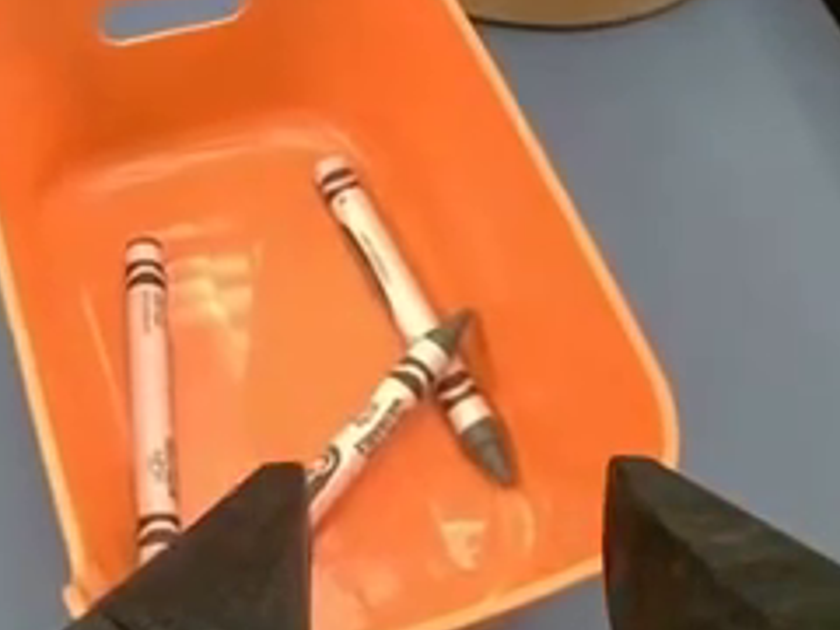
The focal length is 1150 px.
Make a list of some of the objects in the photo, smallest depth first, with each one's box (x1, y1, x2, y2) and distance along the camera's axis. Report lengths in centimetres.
- white crayon: [304, 312, 472, 525], 24.0 cm
- white crayon: [315, 158, 518, 486], 24.1 cm
- white crayon: [126, 238, 182, 564], 24.5 cm

